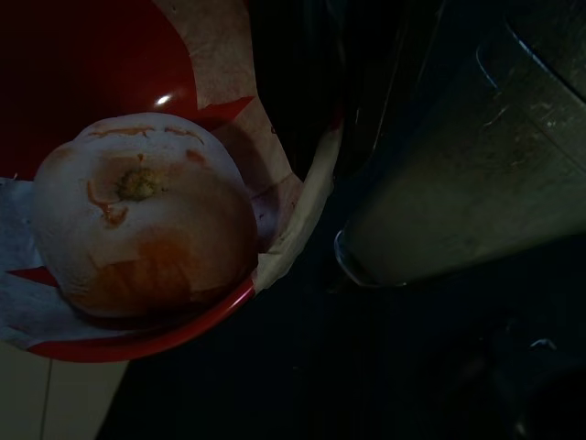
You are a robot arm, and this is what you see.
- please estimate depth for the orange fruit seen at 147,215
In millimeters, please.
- Its depth is about 115 mm.
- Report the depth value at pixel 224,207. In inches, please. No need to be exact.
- Depth: 5 in.
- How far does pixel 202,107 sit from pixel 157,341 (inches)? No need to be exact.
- Approximately 4 in.
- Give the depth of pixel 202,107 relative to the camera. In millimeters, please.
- The depth is 171 mm.
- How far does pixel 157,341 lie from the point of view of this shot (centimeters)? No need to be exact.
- About 9 cm.
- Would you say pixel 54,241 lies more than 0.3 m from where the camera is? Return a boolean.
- false
